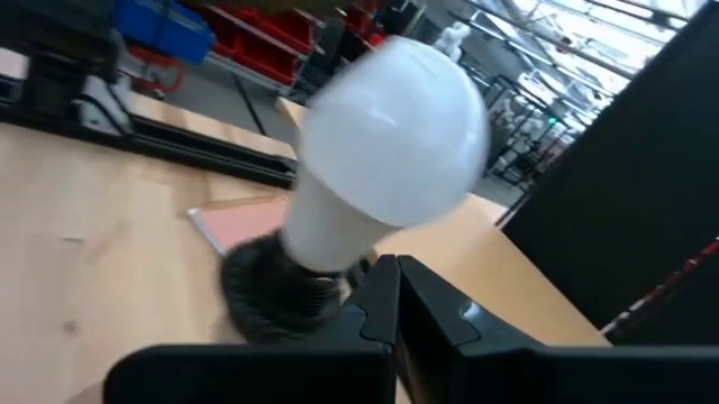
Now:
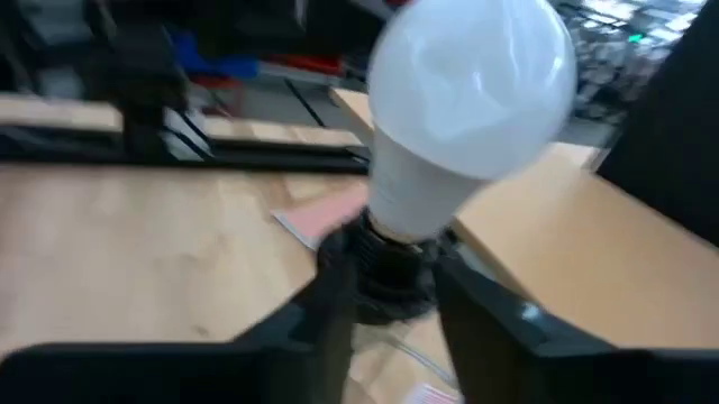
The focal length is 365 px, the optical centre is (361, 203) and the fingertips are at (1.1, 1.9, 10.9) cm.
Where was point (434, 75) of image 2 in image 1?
[367, 129]
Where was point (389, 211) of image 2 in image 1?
[301, 240]
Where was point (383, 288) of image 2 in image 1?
[280, 313]
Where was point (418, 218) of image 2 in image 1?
[329, 251]
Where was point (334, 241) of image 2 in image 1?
[242, 256]
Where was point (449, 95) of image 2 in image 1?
[376, 149]
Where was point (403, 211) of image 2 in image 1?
[316, 243]
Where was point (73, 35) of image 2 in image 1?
out of view
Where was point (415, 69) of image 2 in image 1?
[351, 120]
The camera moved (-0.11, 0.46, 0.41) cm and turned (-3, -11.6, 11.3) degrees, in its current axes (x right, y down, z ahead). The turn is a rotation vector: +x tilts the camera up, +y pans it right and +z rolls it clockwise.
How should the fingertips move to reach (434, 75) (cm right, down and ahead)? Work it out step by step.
In image 1: (367, 129)
Lens distortion: small
Corrected for the turn = (367, 129) rotated by (3, 11.6, -11.3) degrees = (425, 100)
Parallax in y = 100 - 75 = 25 px
Pixels from centre = 100 - 203 = -103 px
Depth = (focal length * move down - pixels from centre * move ahead) / parallax = (365 * 0.46 - (-103) * 0.41) / 25 = (167.9 - (-42.23)) / 25 = 210.13 / 25 = 8.4 cm
Right of the camera = (x - centre x) * depth / focal length = (434 - 361) * 8.4 / 365 = 1.7 cm
Down from the camera = (y - centre y) * depth / focal length = (75 - 203) * 8.4 / 365 = -2.9 cm
From the fingertips = (right, down, depth) - fingertips = (1.7, -2.9, 8.4) - (1.1, 1.9, 10.9) = (0.6, -4.8, -2.5) cm
Would closing now pinch that exact spot? no
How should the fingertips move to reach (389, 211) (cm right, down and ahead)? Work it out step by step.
In image 1: (301, 240)
Lens distortion: small
Corrected for the turn = (301, 240) rotated by (3, 11.6, -11.3) degrees = (381, 224)
Parallax in y = 224 - 211 = 13 px
Pixels from centre = 224 - 203 = 21 px
Depth = (focal length * move down - pixels from centre * move ahead) / parallax = (365 * 0.46 - 21 * 0.41) / 13 = (167.9 - 8.61) / 13 = 159.29 / 13 = 12.3 cm
Right of the camera = (x - centre x) * depth / focal length = (389 - 361) * 12.3 / 365 = 0.9 cm
Down from the camera = (y - centre y) * depth / focal length = (211 - 203) * 12.3 / 365 = 0.3 cm
From the fingertips = (right, down, depth) - fingertips = (0.9, 0.3, 12.3) - (1.1, 1.9, 10.9) = (-0.2, -1.6, 1.4) cm
Would closing now pinch that exact spot? no
